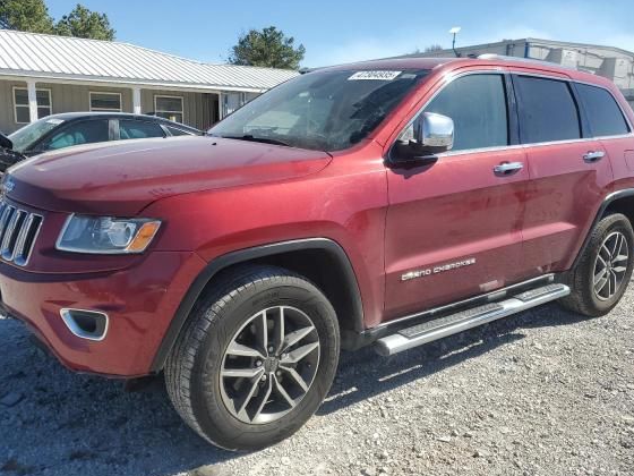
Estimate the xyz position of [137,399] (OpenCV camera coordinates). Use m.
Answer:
(-1.03, 0.92, 3.32)

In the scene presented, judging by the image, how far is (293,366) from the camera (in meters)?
2.91

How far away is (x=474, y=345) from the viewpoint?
430cm

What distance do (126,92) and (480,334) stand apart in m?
19.1

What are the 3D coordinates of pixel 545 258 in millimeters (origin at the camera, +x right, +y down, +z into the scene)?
(1596, 147, 4121)

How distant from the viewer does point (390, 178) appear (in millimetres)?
3077

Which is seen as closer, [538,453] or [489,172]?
[538,453]

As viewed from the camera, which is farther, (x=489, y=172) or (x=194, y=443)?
(x=489, y=172)

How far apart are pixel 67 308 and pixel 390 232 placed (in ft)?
5.28

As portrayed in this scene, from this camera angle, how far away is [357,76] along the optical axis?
12.4 ft

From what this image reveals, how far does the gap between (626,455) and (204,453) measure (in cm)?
209

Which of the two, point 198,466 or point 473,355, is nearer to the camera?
point 198,466

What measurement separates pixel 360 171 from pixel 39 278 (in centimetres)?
158

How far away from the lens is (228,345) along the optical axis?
2637 millimetres

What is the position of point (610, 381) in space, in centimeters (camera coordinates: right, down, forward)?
(187, 91, 374)

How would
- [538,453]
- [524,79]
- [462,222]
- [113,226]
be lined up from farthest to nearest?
[524,79] → [462,222] → [538,453] → [113,226]

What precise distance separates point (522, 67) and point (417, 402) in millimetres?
2385

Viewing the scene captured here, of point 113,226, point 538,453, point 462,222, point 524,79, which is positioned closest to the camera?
point 113,226

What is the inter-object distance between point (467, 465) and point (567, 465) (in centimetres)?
48

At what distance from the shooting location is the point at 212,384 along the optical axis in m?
2.61

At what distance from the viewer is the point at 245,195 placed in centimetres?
260

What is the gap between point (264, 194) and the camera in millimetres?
2650

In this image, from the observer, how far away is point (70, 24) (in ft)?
183
